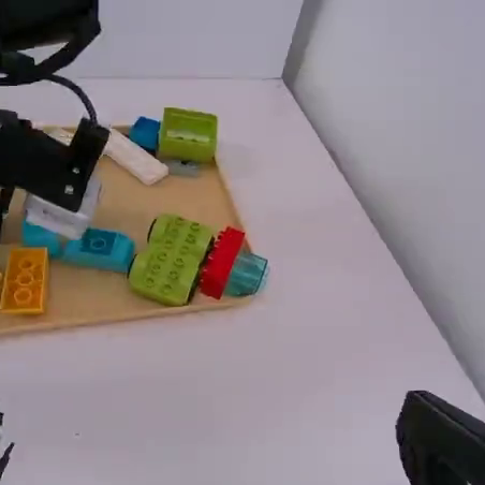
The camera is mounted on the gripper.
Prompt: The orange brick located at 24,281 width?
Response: Something like 3.6 cm.

